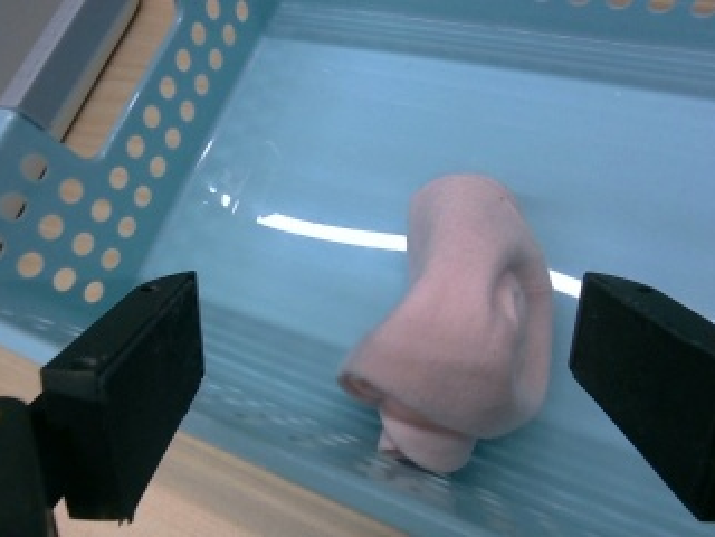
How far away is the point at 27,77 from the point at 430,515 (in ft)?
0.581

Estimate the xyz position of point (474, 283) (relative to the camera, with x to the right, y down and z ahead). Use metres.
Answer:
(0.031, 0.004, 0.132)

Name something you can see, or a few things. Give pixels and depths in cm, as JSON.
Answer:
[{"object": "rolled pink sock", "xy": [470, 325], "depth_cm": 12.8}, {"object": "blue perforated basket", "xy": [18, 240], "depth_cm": 16.2}]

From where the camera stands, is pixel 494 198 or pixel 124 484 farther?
pixel 494 198

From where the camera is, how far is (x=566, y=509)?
0.518 ft

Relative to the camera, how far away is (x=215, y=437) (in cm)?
10.6

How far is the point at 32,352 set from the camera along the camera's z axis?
12.1cm

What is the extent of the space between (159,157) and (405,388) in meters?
0.153

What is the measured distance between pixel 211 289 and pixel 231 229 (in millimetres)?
29

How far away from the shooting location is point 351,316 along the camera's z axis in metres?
0.194

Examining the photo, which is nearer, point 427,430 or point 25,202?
point 427,430

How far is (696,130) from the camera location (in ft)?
0.629

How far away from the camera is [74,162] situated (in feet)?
0.572

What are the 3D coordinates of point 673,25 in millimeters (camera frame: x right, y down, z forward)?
(126, -97, 195)

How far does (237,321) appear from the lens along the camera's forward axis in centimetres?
20.2

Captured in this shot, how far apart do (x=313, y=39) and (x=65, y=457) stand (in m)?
0.230

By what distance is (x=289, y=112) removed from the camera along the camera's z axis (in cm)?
23.3
